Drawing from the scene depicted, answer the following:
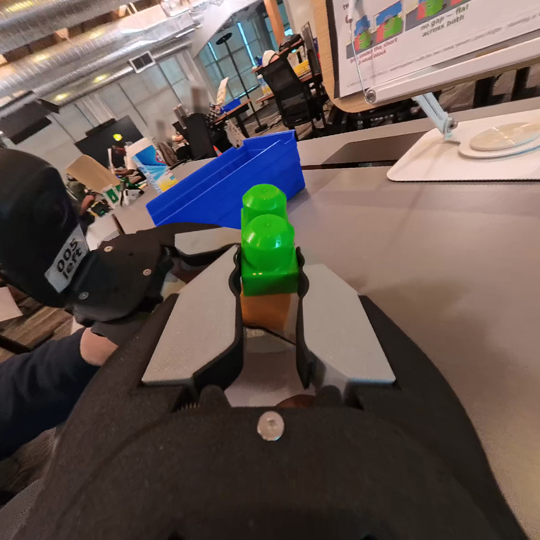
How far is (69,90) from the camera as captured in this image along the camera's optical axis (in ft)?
16.32

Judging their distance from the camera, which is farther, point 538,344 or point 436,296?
point 436,296

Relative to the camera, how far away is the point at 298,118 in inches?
107.62

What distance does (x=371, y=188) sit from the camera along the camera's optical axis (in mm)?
349

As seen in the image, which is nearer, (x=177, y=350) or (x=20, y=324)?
(x=177, y=350)

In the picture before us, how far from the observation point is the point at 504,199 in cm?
22.7

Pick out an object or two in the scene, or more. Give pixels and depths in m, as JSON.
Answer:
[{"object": "green block", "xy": [267, 263], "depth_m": 0.115}, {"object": "smooth grey worktop", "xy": [423, 248], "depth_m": 0.227}, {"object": "blue bin", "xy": [233, 181], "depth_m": 0.362}]

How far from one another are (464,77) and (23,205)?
0.32 m

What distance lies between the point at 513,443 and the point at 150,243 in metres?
0.25

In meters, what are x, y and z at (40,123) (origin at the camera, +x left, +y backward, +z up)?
(1.239, -1.226, 0.790)

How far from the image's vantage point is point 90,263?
16.9 cm

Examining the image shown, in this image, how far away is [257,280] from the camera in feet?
0.39

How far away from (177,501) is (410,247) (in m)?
0.26

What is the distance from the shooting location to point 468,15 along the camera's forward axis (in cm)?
18.2

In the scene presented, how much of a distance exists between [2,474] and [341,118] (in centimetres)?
396.4

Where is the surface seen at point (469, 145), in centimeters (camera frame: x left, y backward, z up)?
(-26.7, -30.3, 16.7)

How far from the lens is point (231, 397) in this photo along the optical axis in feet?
0.67
